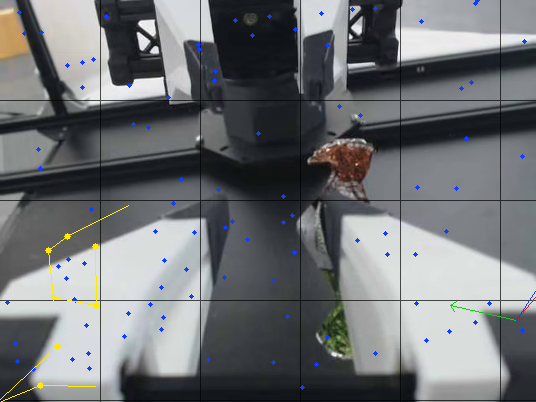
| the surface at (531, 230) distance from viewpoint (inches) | 19 |
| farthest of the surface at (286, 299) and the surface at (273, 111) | surface at (273, 111) |
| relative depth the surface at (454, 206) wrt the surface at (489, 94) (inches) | -8 |
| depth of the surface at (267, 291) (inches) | 19 |
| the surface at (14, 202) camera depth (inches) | 26 |
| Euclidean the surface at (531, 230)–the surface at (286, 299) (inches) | 9 |
